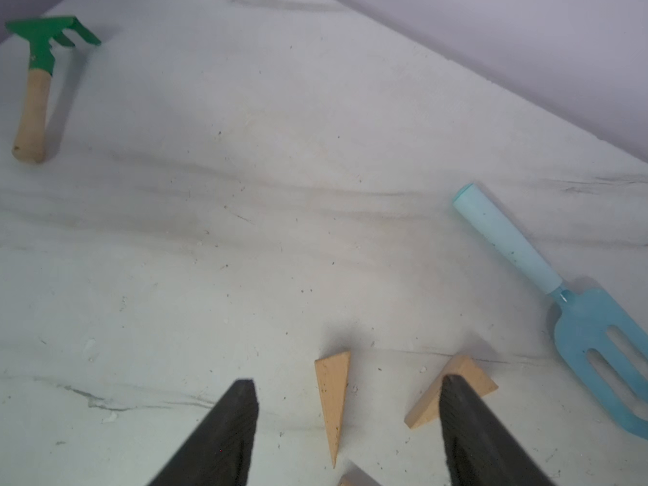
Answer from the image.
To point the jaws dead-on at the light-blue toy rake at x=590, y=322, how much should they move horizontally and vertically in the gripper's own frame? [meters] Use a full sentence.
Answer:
In the gripper's own frame, pointing the fingers straight at the light-blue toy rake at x=590, y=322 calls for a shift of 0.192 m right and 0.101 m down.
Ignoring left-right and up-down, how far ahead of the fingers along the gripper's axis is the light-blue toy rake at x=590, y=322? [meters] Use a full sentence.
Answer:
The remaining forward travel before the fingers are even with the light-blue toy rake at x=590, y=322 is 0.133 m.
